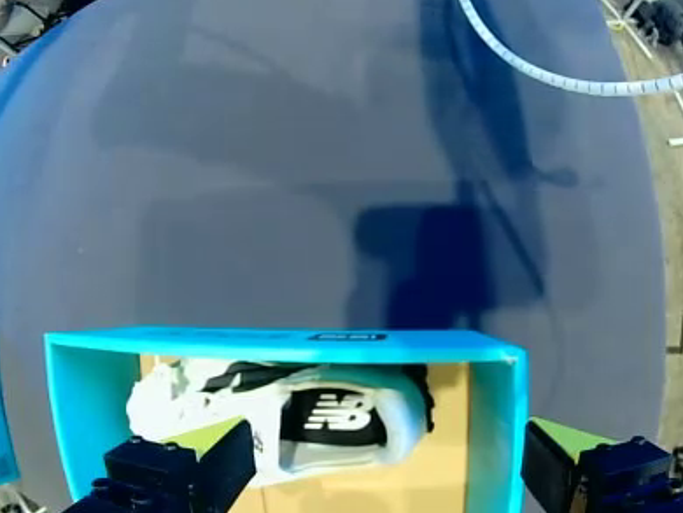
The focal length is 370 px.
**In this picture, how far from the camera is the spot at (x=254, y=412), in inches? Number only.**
9

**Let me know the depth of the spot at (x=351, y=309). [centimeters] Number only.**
34

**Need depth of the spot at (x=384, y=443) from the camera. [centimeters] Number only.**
26

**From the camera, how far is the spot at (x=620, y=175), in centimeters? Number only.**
32

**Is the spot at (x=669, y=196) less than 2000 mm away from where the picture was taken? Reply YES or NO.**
YES

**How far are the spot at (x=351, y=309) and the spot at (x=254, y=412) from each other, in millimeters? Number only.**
144

